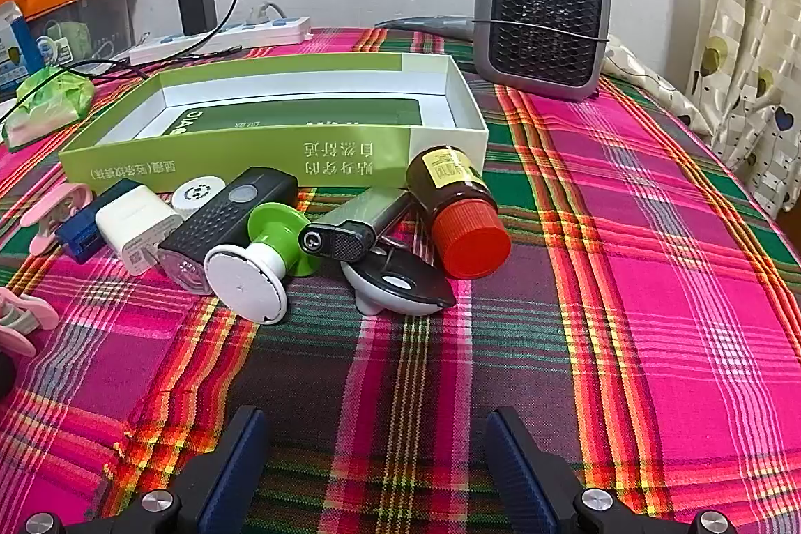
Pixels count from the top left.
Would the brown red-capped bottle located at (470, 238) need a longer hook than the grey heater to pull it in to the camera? no
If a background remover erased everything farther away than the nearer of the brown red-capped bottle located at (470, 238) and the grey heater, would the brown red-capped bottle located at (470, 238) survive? yes
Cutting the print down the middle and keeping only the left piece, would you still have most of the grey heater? no
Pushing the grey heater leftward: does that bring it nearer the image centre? yes
